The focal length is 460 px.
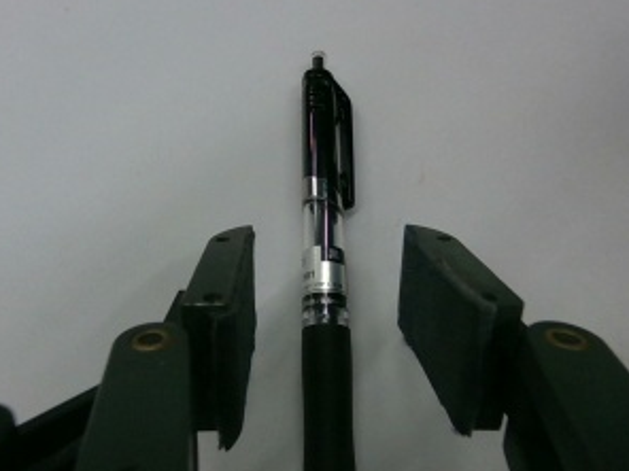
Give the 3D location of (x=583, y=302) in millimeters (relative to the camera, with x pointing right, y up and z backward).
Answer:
(71, -18, -125)

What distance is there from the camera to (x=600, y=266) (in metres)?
0.13

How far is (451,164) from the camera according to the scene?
147mm

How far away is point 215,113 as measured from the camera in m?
0.16

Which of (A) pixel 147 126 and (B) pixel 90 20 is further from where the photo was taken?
(B) pixel 90 20

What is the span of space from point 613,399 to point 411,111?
0.12m

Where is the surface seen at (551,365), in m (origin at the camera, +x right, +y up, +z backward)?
(0.032, -0.018, -0.064)

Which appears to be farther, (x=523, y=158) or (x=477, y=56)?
(x=477, y=56)

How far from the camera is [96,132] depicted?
0.16 meters

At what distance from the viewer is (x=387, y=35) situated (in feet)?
0.58

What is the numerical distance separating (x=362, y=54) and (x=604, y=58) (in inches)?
3.34

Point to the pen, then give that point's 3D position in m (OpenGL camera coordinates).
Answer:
[326,253], at (0.003, -0.005, -0.123)

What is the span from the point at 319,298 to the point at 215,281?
0.143 ft

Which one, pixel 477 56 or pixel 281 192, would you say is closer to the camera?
pixel 281 192

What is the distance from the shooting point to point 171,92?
0.541 ft

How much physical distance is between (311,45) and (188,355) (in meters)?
0.14

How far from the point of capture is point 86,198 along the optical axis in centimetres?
14.4

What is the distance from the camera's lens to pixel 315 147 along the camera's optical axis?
139mm
